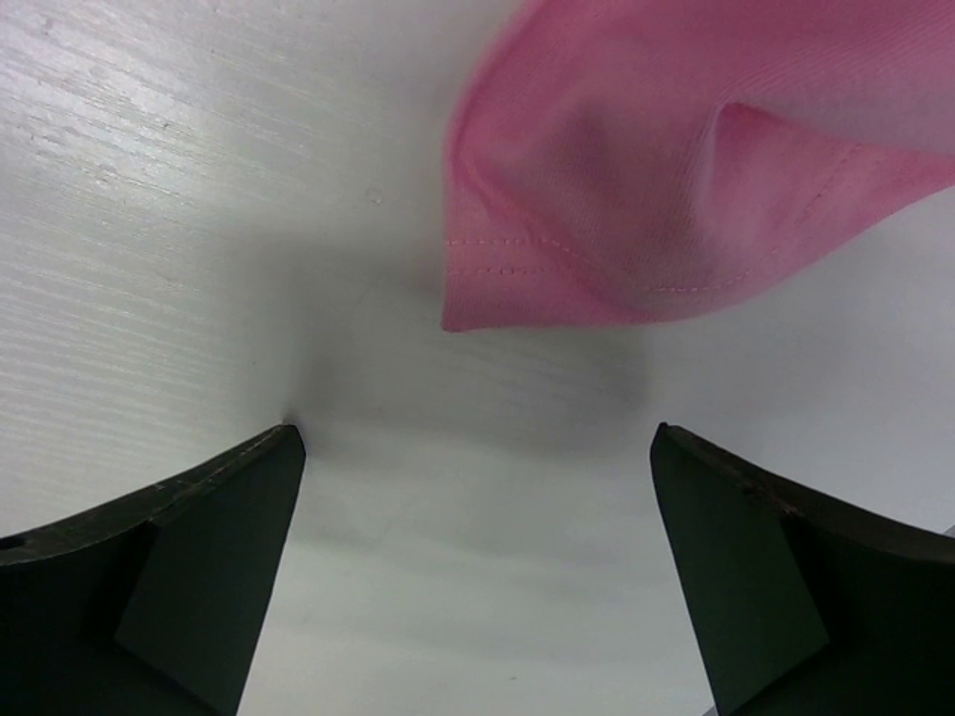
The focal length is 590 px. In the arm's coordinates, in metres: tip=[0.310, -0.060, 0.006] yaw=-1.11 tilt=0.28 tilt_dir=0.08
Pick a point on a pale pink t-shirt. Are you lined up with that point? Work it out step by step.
Pale pink t-shirt: pixel (658, 157)
Spot straight below the gripper: (470, 423)
Offset right in the image ≈ 0.027 m
Offset up in the image ≈ 0.076 m
Image right, in the arm's axes = (cos(yaw), sin(yaw)) = (cos(-1.11), sin(-1.11)) = (0.445, -0.896)
Image up, in the arm's axes = (-sin(yaw), cos(yaw)) = (0.896, 0.445)
Move = offset right * image right + offset up * image up = 0.027 * (0.445, -0.896) + 0.076 * (0.896, 0.445) = (0.080, 0.010) m
Goal = tip + move = (0.310, -0.060) + (0.080, 0.010) = (0.390, -0.050) m
Distance to move = sqrt(0.080^2 + 0.010^2) = 0.081 m
Lined up (within 0.02 m)? 0.081 >= 0.02, so no
